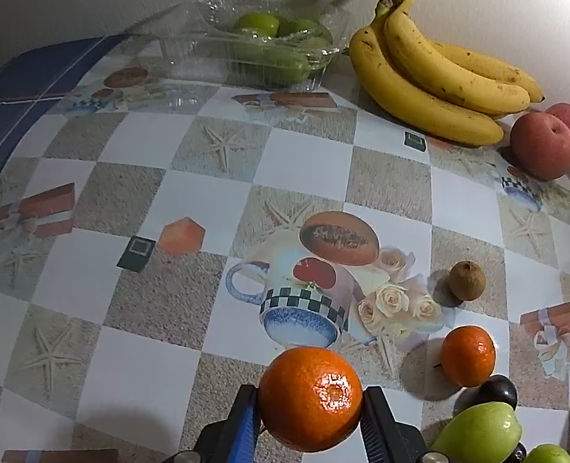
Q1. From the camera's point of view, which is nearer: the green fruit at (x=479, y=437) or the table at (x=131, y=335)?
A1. The green fruit.

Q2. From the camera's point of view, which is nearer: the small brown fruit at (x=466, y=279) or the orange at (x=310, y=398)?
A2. The orange.

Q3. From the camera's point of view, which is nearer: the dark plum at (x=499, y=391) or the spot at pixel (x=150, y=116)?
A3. The dark plum at (x=499, y=391).

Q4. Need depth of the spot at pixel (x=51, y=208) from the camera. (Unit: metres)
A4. Roughly 0.232 metres.

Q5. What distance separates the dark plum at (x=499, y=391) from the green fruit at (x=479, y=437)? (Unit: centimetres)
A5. Roughly 3.9 centimetres.

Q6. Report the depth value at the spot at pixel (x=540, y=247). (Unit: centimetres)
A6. Roughly 24.4 centimetres.

